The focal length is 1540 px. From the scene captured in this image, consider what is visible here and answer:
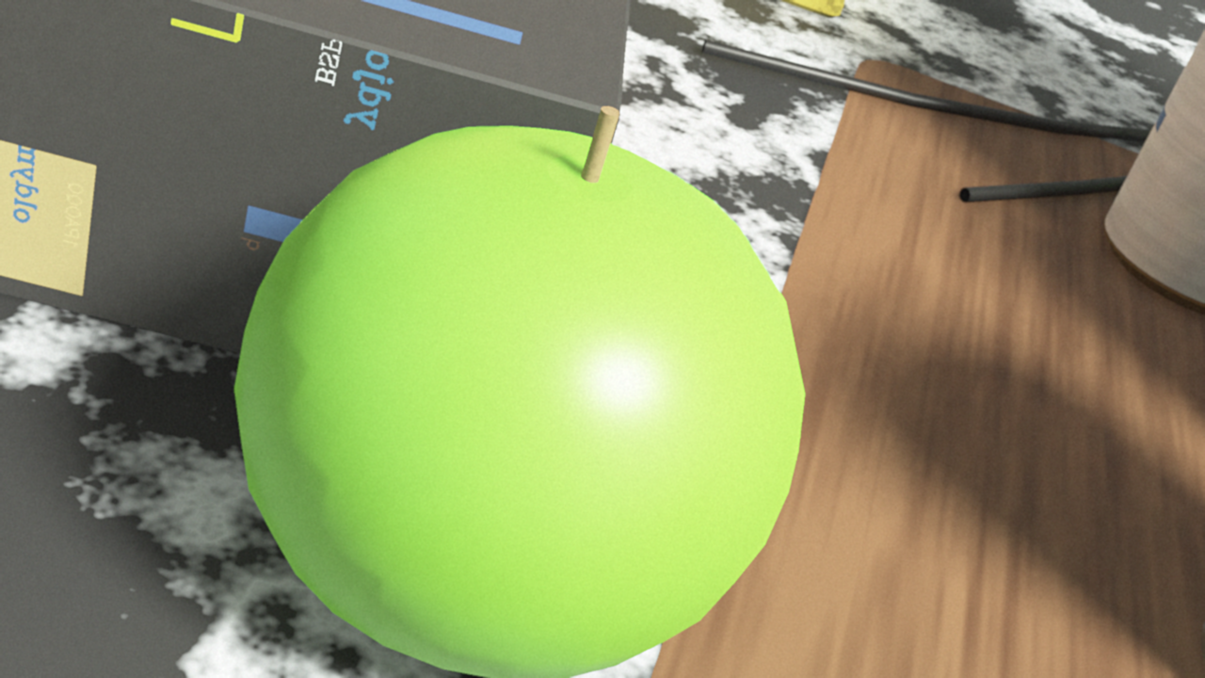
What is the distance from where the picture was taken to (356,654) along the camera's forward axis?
0.228m

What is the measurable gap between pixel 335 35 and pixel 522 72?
0.100ft

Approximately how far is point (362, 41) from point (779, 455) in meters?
0.096

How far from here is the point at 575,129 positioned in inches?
9.86

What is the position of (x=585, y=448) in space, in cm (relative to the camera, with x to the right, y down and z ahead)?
(-0.2, 1.3, 18.7)

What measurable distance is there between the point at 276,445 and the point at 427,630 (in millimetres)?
31

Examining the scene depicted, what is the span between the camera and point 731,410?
19.7 cm

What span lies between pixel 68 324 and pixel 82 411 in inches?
0.95

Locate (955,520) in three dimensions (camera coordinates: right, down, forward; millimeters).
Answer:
(68, 35, 296)

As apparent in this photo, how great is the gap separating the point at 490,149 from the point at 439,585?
2.31 inches

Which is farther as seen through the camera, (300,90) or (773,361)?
(300,90)

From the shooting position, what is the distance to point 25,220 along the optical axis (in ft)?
0.869

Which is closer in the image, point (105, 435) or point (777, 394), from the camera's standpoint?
point (777, 394)

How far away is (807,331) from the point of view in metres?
0.339

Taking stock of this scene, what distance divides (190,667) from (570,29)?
12.6 centimetres

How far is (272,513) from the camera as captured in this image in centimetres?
20.6

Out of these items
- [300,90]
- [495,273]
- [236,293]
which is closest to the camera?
[495,273]

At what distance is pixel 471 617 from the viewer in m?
0.195

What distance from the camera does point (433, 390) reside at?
186 mm

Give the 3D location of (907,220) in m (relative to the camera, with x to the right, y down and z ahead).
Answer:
(0.079, -0.031, 0.400)

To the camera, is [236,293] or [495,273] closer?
[495,273]

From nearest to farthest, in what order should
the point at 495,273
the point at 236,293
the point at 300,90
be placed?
the point at 495,273 < the point at 300,90 < the point at 236,293

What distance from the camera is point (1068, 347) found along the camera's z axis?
0.367 metres
